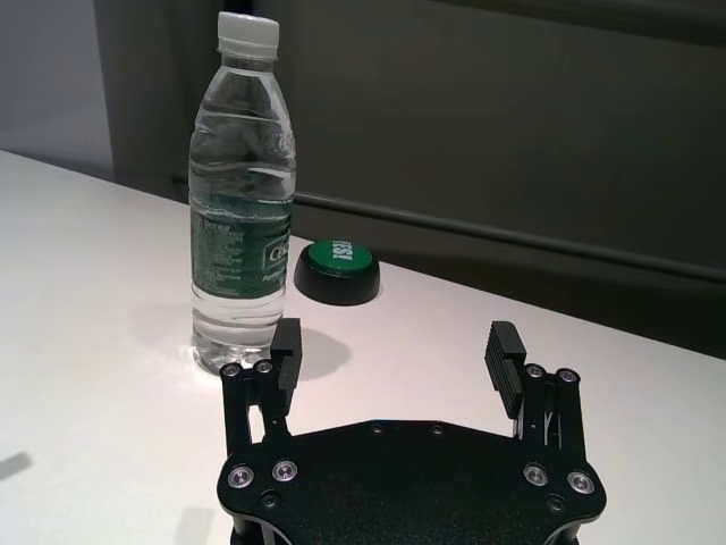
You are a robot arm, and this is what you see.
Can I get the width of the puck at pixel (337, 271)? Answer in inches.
3.1 inches
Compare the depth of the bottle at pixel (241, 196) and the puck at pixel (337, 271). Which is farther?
the puck
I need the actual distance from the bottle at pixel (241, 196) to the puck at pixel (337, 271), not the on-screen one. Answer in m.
0.166 metres
